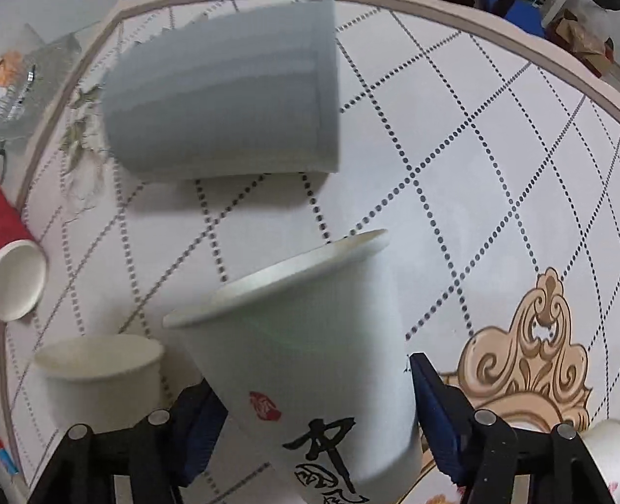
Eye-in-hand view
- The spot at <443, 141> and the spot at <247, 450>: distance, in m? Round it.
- about 0.23 m
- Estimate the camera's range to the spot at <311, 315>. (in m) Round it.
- about 0.07 m
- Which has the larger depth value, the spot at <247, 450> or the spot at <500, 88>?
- the spot at <500, 88>
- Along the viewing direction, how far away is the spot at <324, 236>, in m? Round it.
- about 0.17 m
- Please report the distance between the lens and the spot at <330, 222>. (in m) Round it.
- about 0.17 m
